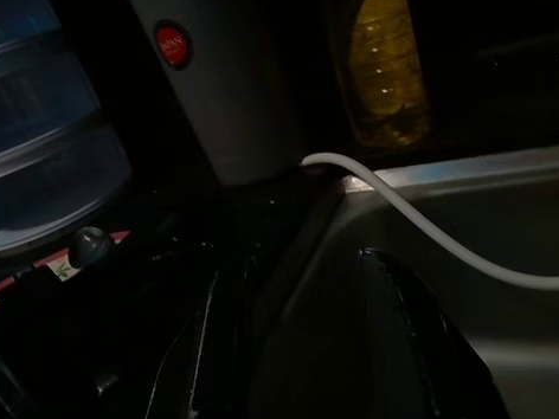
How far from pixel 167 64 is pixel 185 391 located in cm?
41.4

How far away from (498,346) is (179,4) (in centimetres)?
41.2

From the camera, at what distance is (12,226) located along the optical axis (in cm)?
55.2

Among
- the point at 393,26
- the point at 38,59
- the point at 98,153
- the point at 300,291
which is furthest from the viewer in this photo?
the point at 98,153

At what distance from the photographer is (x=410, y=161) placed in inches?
16.84

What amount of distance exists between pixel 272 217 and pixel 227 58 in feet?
0.48

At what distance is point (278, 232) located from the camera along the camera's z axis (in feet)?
1.25

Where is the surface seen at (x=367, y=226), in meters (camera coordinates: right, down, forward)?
(0.076, 0.014, 0.414)

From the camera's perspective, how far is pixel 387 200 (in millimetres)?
420

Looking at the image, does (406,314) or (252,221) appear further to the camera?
(252,221)

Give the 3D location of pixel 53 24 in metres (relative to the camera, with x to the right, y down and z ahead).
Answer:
(-0.260, -0.214, 0.534)

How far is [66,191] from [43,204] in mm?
31

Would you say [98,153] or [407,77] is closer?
[407,77]

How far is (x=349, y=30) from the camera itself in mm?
432

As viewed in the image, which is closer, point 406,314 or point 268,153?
point 406,314

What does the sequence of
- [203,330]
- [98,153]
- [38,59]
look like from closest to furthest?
[203,330]
[38,59]
[98,153]

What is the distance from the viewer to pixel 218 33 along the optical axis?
1.348 feet

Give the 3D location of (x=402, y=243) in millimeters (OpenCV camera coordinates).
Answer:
(105, 29, 414)

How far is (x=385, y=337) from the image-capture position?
0.09 meters

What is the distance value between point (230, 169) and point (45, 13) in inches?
11.43

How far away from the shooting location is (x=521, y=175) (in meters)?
0.38

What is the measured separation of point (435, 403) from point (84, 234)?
41.3cm

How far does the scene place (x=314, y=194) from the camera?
1.401ft
